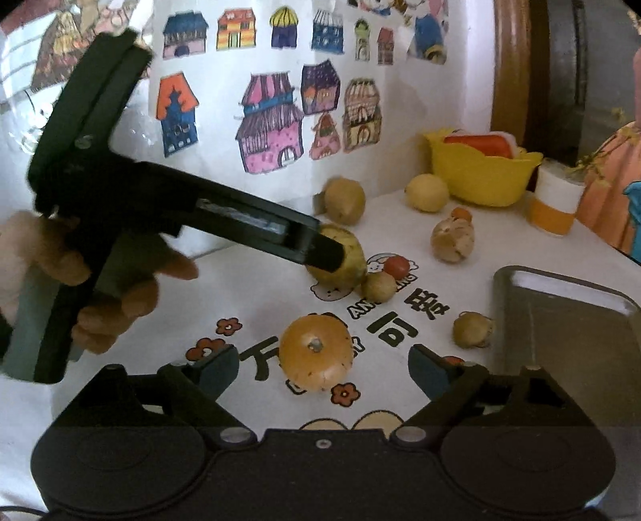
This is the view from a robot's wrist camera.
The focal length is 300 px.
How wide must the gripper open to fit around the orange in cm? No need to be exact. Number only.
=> 5
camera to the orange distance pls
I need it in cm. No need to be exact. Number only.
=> 17
